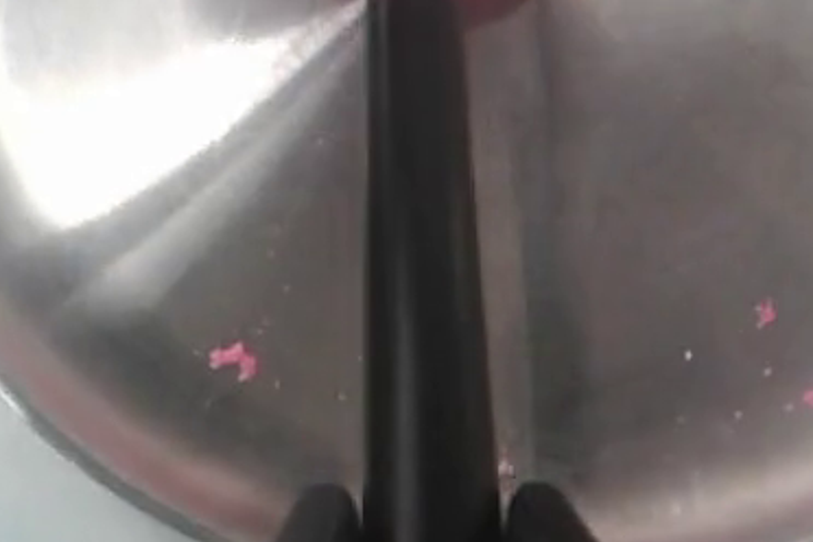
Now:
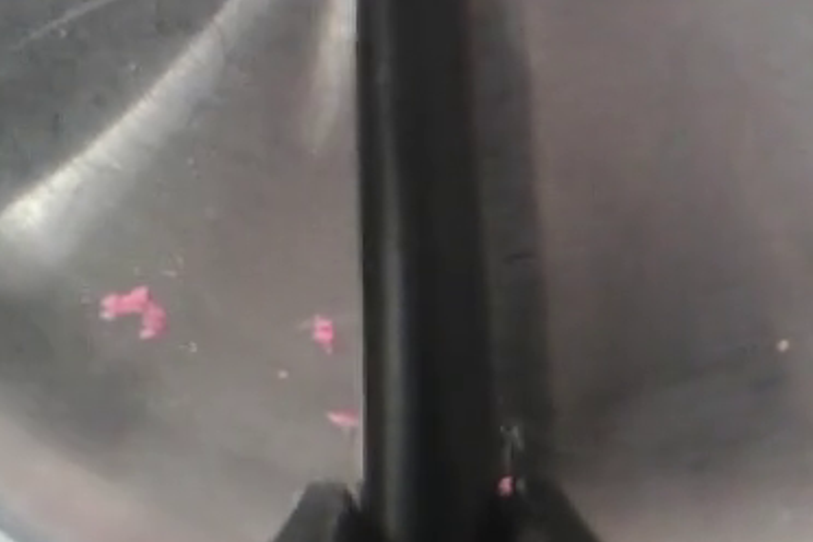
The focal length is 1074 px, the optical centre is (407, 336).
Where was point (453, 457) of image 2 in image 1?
moved
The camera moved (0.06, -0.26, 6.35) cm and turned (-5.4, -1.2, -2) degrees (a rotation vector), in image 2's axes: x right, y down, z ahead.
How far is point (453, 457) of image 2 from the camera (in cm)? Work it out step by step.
Same point in image 1: it moved, so can't triangulate
Depth ≈ 11.3 cm
